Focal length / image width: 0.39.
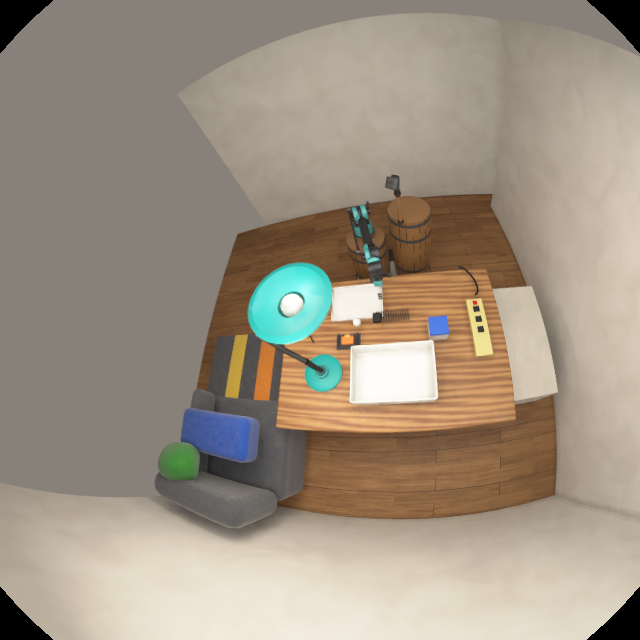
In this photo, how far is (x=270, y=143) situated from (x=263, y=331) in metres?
2.81

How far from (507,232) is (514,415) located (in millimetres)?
2397

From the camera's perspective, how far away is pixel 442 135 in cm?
226.0

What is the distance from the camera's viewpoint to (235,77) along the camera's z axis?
174.4cm

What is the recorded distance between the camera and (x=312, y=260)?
3276mm

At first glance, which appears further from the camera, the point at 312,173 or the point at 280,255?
the point at 280,255

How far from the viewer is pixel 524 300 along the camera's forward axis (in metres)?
1.72

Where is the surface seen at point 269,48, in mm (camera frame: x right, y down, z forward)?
(-523, -2812, 1455)

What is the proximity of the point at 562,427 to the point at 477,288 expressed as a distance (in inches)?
63.79

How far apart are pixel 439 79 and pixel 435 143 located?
2.926 feet

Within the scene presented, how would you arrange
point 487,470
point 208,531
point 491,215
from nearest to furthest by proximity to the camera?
point 208,531
point 487,470
point 491,215

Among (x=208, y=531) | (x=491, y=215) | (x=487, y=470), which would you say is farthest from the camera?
(x=491, y=215)

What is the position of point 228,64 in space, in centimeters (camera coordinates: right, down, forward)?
(-99.8, -278.6, 157.6)

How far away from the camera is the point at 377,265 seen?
137.0 cm

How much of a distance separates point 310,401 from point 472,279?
1.55 metres

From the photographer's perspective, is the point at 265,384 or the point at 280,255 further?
the point at 280,255

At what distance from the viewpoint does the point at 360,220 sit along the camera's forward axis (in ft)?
5.13

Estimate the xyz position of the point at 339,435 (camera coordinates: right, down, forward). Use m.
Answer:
(0.186, 1.101, 2.215)

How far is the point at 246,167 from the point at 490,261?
340.3cm

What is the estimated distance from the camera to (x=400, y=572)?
31.56 inches

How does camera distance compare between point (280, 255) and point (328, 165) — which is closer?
point (328, 165)

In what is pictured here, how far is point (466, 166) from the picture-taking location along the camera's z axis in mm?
2577

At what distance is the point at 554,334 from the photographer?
1653 mm
